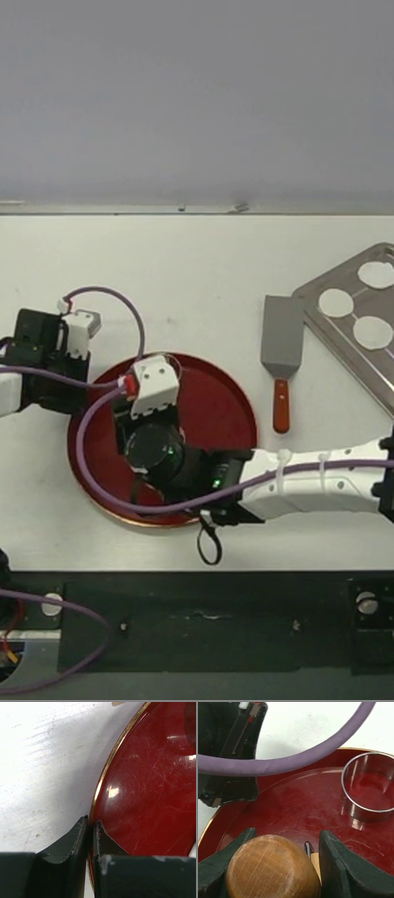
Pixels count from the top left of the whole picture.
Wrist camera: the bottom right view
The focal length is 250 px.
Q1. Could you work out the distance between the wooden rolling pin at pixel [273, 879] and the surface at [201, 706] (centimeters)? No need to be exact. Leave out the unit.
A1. 14

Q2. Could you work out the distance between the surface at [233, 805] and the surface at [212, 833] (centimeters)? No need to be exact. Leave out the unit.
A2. 4

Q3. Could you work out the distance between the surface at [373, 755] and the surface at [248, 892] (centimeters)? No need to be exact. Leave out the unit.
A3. 24

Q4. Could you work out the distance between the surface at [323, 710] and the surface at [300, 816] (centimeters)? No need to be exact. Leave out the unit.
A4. 16

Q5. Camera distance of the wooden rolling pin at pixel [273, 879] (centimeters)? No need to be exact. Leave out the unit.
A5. 8

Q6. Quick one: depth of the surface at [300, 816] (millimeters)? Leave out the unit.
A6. 277

